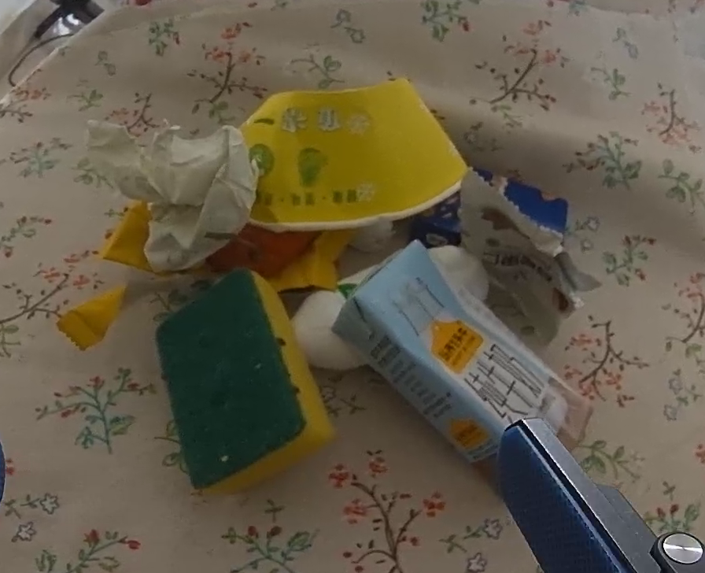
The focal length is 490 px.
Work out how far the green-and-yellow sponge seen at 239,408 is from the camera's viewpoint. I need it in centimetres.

19.5 cm.

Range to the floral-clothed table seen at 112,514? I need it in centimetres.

The depth is 20.0 cm.

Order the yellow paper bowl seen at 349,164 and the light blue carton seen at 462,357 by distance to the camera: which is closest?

The light blue carton.

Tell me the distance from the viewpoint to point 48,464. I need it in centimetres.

Looks like 20.6 cm.

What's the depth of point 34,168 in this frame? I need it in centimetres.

Around 28.6 cm.

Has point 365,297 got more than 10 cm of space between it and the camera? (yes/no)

yes

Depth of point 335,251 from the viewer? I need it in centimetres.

Close to 26.0 cm.

